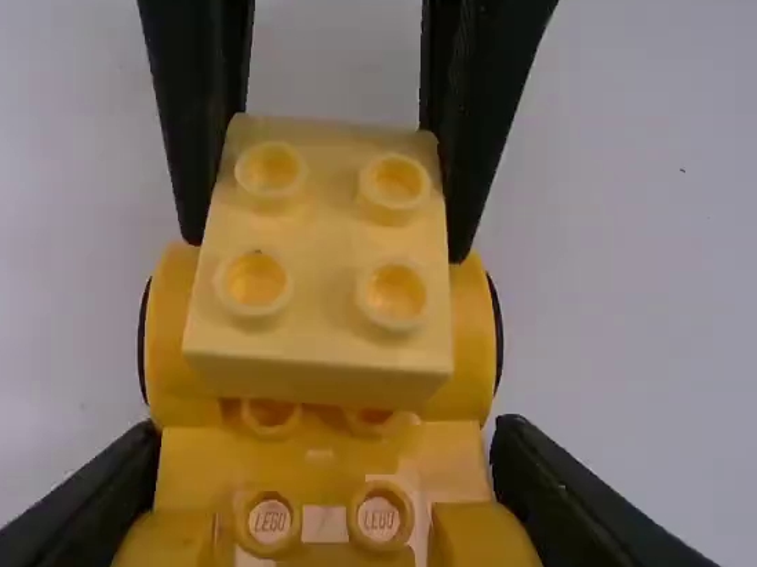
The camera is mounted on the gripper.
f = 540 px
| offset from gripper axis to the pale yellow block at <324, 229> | Left 0.0 inches, then up 1.7 inches. |
